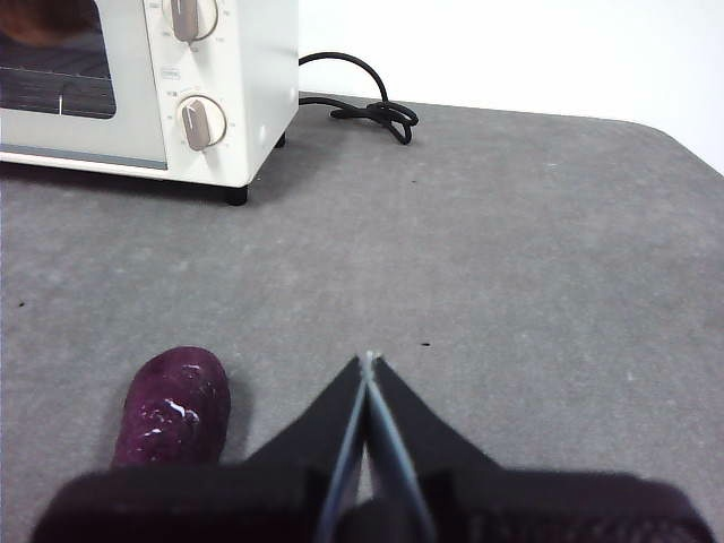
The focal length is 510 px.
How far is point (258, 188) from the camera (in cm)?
47.2
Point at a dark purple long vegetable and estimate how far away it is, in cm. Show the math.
Location: (177, 406)
Opposite edges: (125, 407), (229, 407)
Size in the image = 229 − 125 = 104 px
Real size ≈ 4.3 cm
Distance from the camera = focal length × real size ÷ size in the image = 510 × 4.3 ÷ 104 = 21.1 cm
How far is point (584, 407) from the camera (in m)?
0.29
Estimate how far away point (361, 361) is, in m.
0.12
